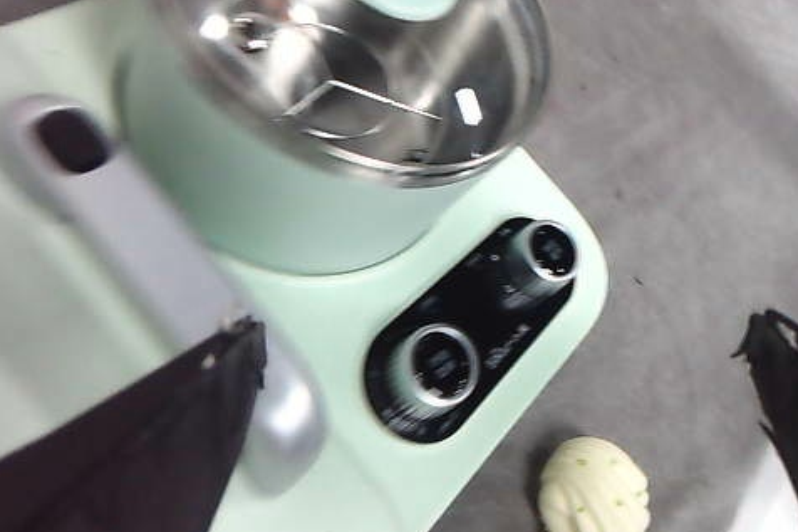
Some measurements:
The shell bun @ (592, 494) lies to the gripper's right.
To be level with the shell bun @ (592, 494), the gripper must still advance 17 centimeters.
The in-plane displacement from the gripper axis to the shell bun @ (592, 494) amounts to 4 centimeters to the right and 20 centimeters down.
